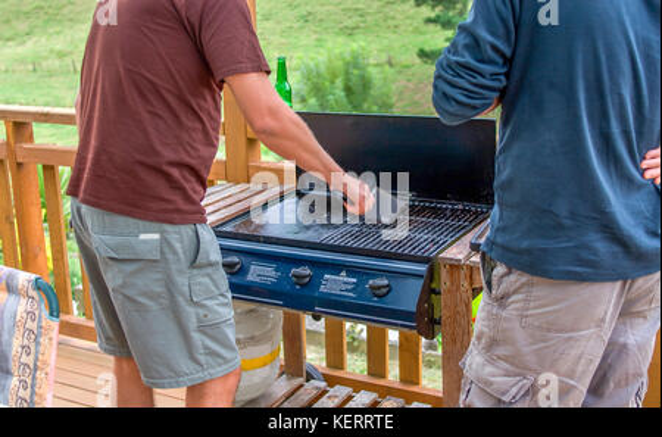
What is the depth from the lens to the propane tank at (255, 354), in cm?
280.9
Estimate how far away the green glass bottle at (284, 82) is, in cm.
279.5
